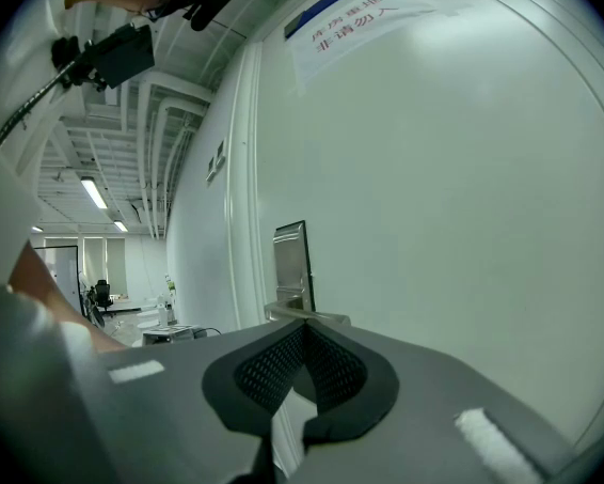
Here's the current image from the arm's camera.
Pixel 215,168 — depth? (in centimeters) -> About 55.1 cm
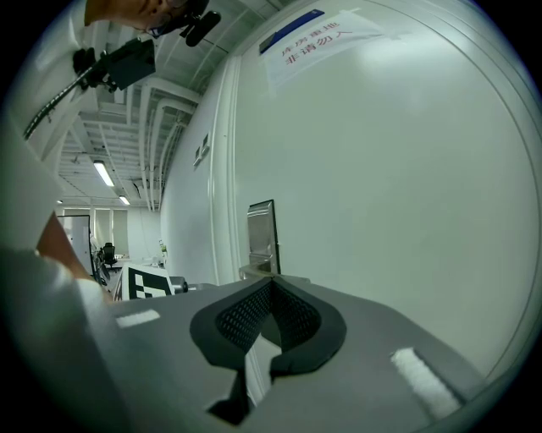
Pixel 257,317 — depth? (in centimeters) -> About 8.0 cm
